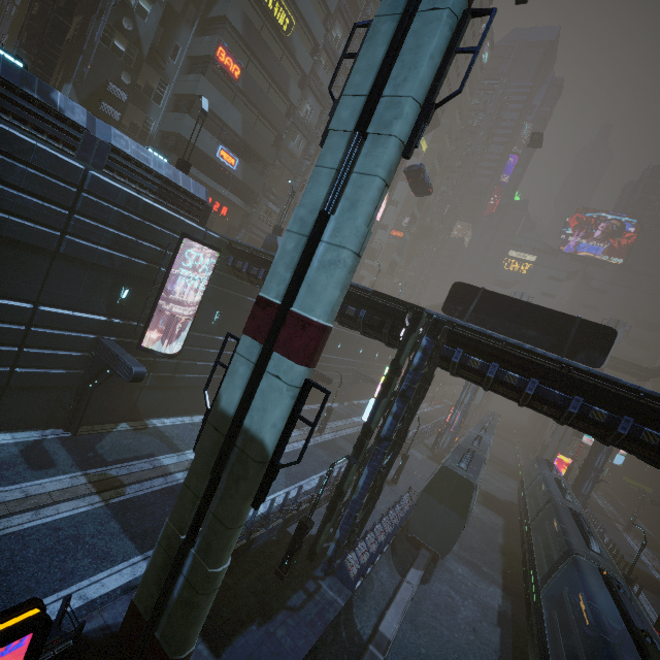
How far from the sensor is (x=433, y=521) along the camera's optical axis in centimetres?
1941

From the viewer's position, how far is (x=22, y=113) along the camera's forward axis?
11578 mm

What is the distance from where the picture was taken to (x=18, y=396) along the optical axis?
14.4 metres

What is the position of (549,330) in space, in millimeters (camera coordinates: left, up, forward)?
(-10884, -26, 16391)

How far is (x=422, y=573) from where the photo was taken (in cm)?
1755

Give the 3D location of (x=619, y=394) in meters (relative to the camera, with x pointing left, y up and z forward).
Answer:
(-9.06, -2.02, 10.34)

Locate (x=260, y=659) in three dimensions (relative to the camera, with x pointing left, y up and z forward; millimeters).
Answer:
(2116, -10016, 10031)

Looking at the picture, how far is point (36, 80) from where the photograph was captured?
11.9 metres

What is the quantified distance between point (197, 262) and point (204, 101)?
9.29 m

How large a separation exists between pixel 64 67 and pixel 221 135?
10524mm

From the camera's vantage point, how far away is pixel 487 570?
21734mm

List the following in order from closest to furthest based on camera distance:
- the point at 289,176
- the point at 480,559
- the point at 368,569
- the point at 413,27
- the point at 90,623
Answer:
the point at 413,27
the point at 90,623
the point at 368,569
the point at 480,559
the point at 289,176

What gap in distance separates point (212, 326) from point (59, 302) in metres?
8.41

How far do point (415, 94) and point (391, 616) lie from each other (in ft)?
61.4

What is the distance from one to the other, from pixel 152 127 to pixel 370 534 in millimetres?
31901

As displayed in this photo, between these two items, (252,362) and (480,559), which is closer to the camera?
(252,362)

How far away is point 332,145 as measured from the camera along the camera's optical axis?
8.17m

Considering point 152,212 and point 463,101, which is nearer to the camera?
point 152,212

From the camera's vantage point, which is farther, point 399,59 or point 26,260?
point 26,260

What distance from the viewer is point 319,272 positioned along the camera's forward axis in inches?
305

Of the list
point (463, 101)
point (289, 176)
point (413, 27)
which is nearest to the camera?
point (413, 27)

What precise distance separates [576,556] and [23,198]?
90.2ft

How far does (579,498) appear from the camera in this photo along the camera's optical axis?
33.6 metres
